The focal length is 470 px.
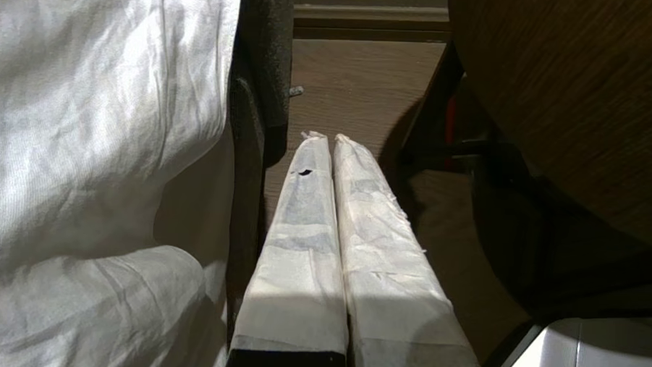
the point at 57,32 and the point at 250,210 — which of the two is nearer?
the point at 57,32

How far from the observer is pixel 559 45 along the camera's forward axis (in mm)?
242

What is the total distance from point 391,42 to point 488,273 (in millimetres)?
409

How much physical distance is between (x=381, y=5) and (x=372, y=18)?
2.6cm

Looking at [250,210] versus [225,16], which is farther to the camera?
[250,210]

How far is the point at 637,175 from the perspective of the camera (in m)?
0.25

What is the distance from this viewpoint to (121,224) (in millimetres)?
182

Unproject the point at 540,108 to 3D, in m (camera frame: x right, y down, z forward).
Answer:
(0.122, -0.043, 0.277)

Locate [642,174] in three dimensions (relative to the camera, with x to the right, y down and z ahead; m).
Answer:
(0.161, -0.005, 0.251)

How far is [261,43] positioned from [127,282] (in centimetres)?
33.3

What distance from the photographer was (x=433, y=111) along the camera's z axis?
1.991ft

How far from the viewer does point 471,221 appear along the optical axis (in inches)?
29.56

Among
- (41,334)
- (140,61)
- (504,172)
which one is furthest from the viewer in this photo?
(504,172)

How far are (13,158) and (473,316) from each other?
70.0cm

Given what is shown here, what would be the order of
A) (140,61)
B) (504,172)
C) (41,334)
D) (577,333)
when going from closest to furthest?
1. (41,334)
2. (140,61)
3. (577,333)
4. (504,172)

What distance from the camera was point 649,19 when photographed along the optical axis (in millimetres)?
195

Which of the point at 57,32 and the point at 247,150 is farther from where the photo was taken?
the point at 247,150

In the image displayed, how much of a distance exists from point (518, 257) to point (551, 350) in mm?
317

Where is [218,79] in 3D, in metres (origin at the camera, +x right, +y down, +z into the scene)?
(-0.049, -0.048, 0.210)

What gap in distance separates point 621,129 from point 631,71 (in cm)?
3.5

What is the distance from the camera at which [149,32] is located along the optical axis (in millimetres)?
179

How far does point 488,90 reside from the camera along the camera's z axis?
0.32 m

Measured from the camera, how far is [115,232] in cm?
18.0
